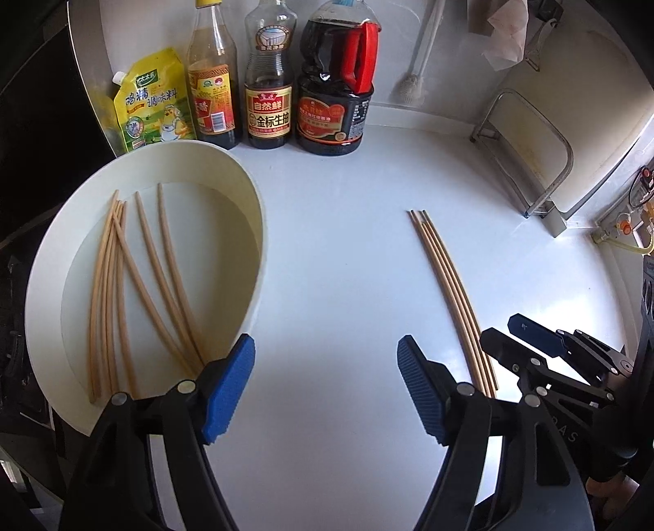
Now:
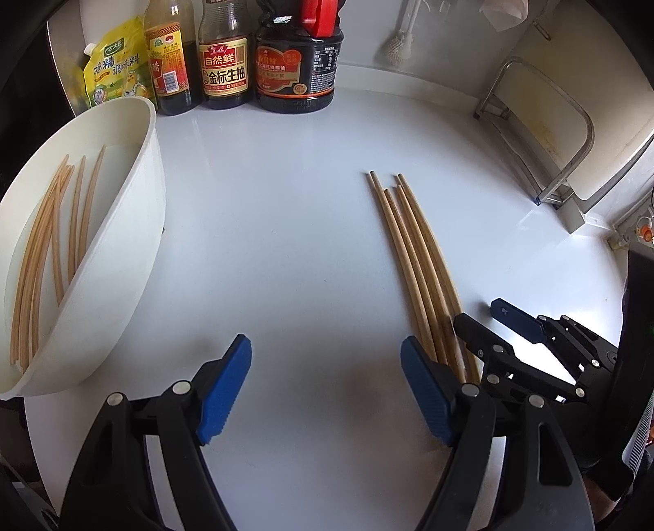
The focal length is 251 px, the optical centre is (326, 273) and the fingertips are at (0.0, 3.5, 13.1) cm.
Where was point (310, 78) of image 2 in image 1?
[349, 128]
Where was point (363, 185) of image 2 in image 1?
[407, 222]
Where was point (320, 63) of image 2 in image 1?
[357, 114]
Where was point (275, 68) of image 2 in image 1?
[321, 118]
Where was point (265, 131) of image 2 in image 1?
[308, 171]
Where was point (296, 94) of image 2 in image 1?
[337, 140]
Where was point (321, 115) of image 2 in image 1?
[355, 157]
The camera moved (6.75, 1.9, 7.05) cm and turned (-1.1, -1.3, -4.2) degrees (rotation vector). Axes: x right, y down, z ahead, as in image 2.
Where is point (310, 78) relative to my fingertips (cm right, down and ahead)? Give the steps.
In image 1: (349, 128)
Lens distortion: too large to triangulate
Depth by eye ≈ 21.1 cm
Right of the camera ≈ -1.8 cm
Down from the camera ≈ -21.2 cm
Offset = (right, down, depth) - fingertips = (-1.8, -21.2, 21.1) - (0.0, 3.5, 13.1) = (-1.8, -24.7, 8.0) cm
Would the fingertips close on that exact spot? no
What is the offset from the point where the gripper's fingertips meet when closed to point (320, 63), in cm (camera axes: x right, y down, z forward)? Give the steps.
In image 1: (357, 114)
Lens distortion: too large to triangulate
Depth by eye ≈ 19.6 cm
Right of the camera ≈ -0.7 cm
Down from the camera ≈ -22.3 cm
Offset = (right, down, depth) - fingertips = (-0.7, -22.3, 19.6) - (0.0, 3.5, 13.1) = (-0.7, -25.8, 6.5) cm
Would the fingertips close on that exact spot? no
